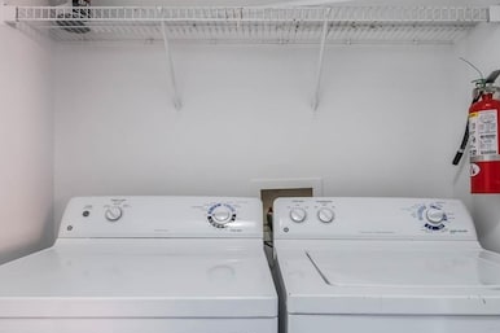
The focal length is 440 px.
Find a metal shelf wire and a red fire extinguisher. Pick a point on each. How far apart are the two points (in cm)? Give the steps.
Metal shelf wire: at (250, 25), depth ≈ 149.2 cm
Red fire extinguisher: at (487, 139), depth ≈ 124.7 cm
Offset in the image plane ≈ 78.4 cm
Depth offset = 149.2 - 124.7 = 24.5 cm
Straight-line distance = √(offset in the image plane² + depth offset²) = √(78.4² + 24.5²) = 82.1 cm
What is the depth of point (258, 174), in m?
1.612
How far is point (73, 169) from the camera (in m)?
1.623
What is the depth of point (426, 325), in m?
0.816
